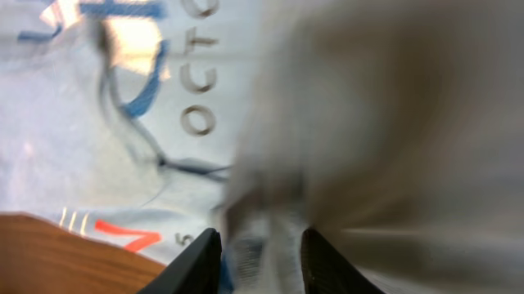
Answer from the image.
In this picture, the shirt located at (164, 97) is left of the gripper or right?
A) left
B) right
A) left
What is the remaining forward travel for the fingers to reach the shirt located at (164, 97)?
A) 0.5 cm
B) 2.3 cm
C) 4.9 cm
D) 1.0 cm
C) 4.9 cm
